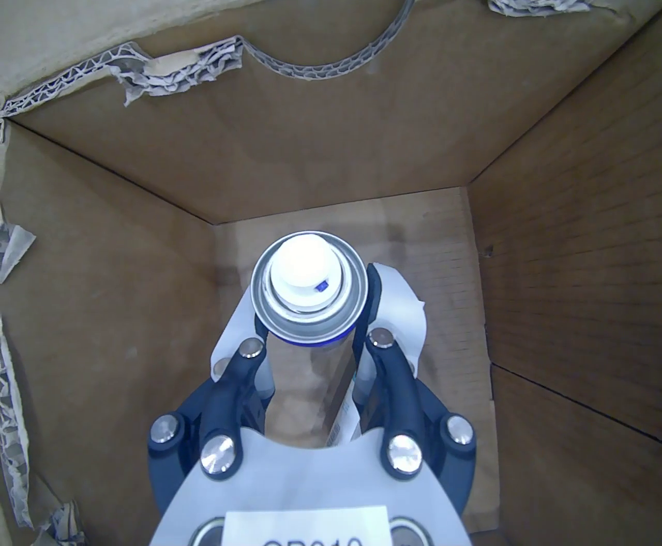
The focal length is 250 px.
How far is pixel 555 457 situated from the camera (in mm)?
143

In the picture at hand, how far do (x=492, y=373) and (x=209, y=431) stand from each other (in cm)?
20.9

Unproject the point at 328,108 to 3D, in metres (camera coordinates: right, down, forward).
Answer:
(0.001, -0.064, 0.095)

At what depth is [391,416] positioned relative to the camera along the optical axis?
0.068 m

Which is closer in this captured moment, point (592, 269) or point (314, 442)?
point (592, 269)

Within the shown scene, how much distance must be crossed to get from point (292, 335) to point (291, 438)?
16.6 cm

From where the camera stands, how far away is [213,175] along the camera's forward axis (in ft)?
0.450

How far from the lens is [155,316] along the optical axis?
0.473ft

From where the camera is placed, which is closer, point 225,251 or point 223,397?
point 223,397

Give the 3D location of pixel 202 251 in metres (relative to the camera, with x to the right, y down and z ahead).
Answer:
(-0.098, -0.017, 0.201)

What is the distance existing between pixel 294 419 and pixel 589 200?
239 mm

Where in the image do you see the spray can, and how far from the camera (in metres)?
[311, 279], 0.084 metres

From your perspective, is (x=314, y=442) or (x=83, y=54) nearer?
(x=83, y=54)

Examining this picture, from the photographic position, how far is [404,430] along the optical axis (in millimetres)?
64

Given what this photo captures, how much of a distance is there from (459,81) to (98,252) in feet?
0.545

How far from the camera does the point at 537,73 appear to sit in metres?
0.083

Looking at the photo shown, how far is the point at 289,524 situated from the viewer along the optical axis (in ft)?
0.157

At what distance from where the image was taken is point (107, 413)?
0.107 meters
